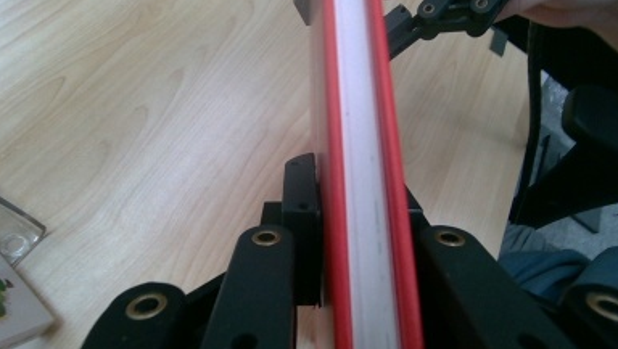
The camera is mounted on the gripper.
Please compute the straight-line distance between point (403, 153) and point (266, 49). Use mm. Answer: 173 mm
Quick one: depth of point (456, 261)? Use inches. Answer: 2.7 in
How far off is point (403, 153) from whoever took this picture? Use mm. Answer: 356 mm
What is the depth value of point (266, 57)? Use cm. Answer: 34.7 cm
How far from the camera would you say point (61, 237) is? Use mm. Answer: 235 mm
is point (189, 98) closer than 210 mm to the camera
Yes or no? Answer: no
